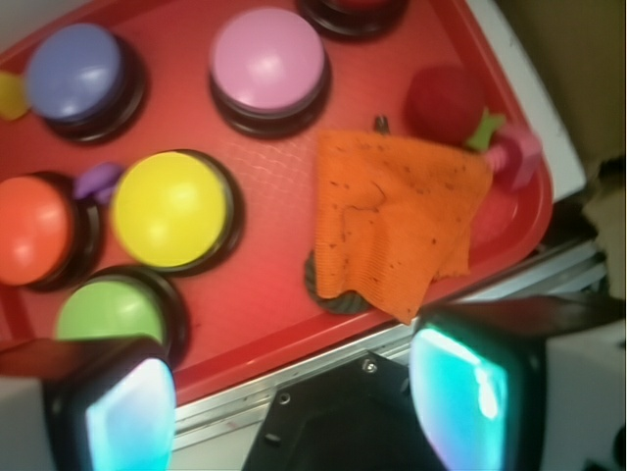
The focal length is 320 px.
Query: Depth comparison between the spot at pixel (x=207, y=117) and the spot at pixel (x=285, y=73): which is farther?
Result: The spot at pixel (x=207, y=117).
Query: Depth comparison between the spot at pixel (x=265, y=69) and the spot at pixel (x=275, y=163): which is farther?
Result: The spot at pixel (x=275, y=163).
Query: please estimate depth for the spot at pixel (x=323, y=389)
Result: 23.0 cm.
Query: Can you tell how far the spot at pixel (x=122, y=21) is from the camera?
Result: 25.3 cm.
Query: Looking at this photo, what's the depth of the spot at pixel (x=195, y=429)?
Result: 24.1 cm.
